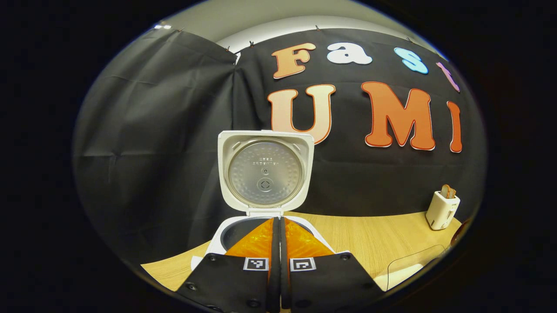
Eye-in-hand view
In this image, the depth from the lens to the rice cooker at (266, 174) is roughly 13.6 in.
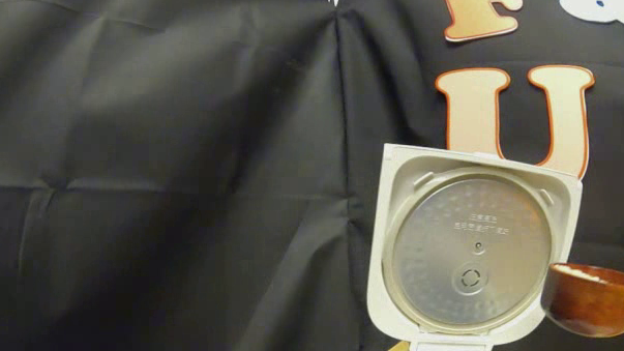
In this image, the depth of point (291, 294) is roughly 27.4 in.
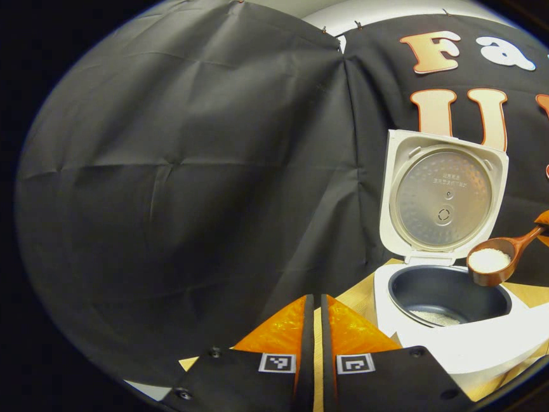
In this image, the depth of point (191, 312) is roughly 20.1 in.
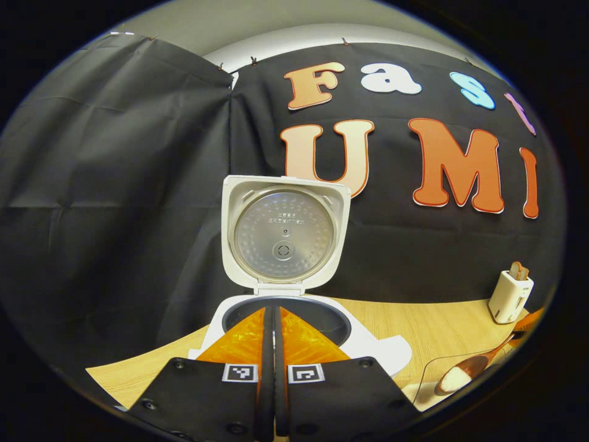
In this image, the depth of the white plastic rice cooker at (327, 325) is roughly 11.2 in.
